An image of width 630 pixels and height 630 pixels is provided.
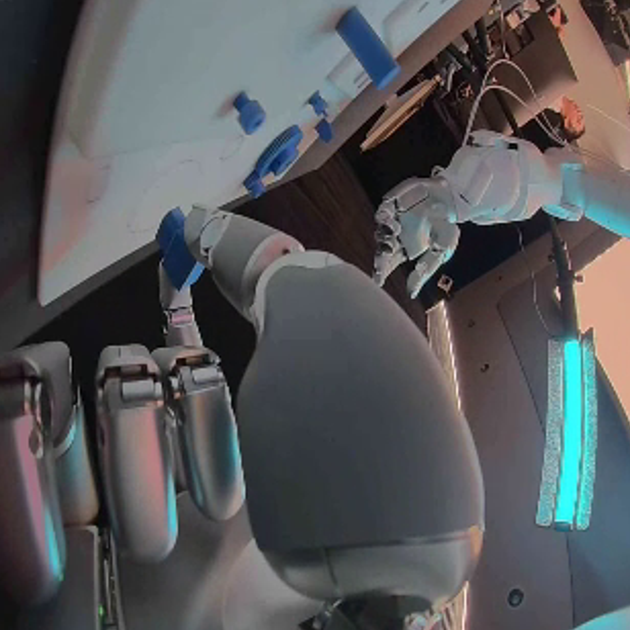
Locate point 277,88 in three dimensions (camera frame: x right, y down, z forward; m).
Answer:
(-0.018, -0.110, 0.147)

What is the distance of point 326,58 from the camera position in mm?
158

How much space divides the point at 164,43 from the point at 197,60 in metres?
0.02

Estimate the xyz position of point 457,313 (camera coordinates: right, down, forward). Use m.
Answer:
(1.627, -0.011, 3.006)

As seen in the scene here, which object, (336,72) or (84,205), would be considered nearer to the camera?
(84,205)

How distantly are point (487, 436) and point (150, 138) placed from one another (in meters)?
2.25

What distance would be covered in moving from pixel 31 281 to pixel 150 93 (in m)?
0.13

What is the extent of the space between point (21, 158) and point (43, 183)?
2.0cm

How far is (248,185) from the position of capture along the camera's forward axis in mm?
286

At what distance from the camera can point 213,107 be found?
10.9cm

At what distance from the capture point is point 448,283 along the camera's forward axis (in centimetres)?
330.2

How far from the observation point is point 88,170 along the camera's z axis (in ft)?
0.28

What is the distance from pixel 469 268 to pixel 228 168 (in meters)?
3.50

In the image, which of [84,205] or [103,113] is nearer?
[103,113]

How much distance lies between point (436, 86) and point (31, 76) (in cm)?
177.8

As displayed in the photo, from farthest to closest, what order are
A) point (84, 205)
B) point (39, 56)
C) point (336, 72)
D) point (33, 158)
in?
point (336, 72) > point (84, 205) > point (33, 158) > point (39, 56)

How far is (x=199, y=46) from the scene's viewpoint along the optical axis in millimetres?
70

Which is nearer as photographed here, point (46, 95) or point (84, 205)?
point (46, 95)

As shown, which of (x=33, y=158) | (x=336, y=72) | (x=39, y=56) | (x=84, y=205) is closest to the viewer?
(x=39, y=56)

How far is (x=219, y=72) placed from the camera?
0.09 metres

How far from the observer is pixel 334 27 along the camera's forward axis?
12.4cm

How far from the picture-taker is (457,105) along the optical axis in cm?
184.1

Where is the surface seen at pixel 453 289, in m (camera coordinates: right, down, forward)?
(1.740, -0.251, 3.317)
